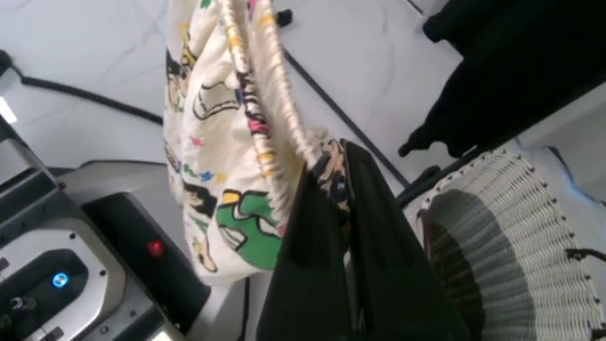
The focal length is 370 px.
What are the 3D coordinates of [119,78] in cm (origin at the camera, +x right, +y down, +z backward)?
(-52.0, -26.2, -104.3)

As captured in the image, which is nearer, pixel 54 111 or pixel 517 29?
pixel 517 29

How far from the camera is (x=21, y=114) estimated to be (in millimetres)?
935

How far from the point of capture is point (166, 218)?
0.70 m

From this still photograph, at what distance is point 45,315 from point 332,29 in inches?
46.09

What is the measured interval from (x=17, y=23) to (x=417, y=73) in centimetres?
124.1

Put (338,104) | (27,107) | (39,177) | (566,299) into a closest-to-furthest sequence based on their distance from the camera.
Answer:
(39,177) < (566,299) < (27,107) < (338,104)

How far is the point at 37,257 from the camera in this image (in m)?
0.44

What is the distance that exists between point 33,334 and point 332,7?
50.25 inches

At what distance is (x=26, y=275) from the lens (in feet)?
1.42

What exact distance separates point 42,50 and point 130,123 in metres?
0.32

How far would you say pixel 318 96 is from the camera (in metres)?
1.18

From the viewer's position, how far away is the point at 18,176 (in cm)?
45.2

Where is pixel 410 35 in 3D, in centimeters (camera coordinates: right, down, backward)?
(40.1, -50.5, -137.5)

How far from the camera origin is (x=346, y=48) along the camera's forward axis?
128.2 cm

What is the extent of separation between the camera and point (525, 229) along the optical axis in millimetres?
744

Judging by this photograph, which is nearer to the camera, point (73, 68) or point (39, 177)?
point (39, 177)

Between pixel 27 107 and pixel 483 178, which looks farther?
pixel 27 107

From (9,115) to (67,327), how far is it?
758 millimetres

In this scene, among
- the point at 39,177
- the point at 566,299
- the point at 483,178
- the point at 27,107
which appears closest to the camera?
the point at 39,177

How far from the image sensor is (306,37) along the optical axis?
1.26 m

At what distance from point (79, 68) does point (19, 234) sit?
0.74 m

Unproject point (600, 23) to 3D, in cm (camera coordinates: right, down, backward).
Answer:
(37.9, -18.7, -46.0)
